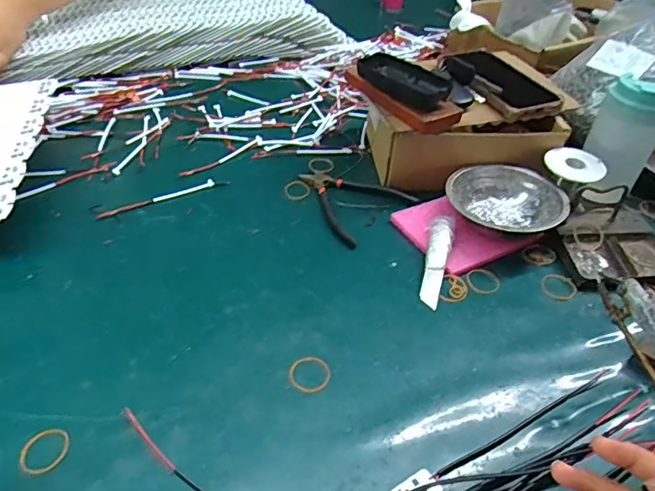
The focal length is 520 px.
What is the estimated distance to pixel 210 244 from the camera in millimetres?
540

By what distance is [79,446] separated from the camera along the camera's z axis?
0.376m

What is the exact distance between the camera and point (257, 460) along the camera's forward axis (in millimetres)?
374

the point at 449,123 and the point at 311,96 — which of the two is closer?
the point at 449,123

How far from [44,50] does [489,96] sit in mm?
643

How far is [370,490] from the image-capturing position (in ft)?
1.212

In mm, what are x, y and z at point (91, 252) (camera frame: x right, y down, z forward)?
(-246, 7, 530)

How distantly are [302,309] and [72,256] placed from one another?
24.7 cm

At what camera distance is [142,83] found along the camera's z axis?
0.820m

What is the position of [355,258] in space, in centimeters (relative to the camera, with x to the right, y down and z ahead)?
(3.0, 1.4, 55.6)

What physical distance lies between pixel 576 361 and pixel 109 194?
0.527 meters

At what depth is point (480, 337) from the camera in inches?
18.94

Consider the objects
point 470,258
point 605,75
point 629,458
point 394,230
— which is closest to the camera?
point 629,458

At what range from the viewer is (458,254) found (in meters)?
0.550

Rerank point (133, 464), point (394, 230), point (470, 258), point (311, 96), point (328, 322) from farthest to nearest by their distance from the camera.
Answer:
1. point (311, 96)
2. point (394, 230)
3. point (470, 258)
4. point (328, 322)
5. point (133, 464)

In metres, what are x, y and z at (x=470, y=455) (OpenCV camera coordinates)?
(0.109, 0.161, 0.396)

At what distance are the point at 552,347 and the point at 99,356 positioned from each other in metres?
0.406

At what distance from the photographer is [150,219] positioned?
579 mm

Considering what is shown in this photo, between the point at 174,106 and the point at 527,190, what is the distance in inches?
20.02

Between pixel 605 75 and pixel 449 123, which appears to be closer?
pixel 449 123

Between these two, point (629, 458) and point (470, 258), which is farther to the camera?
point (470, 258)

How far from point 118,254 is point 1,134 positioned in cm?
23.1

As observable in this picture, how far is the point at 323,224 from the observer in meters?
0.595
